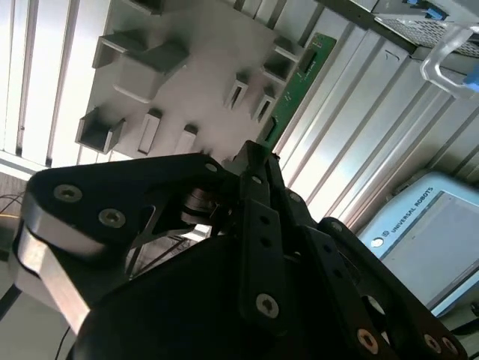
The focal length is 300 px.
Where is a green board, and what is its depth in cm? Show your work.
Pixel: (293, 86)
Endpoints: (263, 144), (326, 36)
Apparent size = √((326 - 263)² + (144 - 36)²) = 125 px
Physical size ≈ 6.2 cm
Depth = focal length · physical size / apparent size = 300 · 6.2 / 125 = 14.9 cm
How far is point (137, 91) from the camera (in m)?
0.214
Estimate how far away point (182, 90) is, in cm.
34.9
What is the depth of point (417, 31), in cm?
26.7
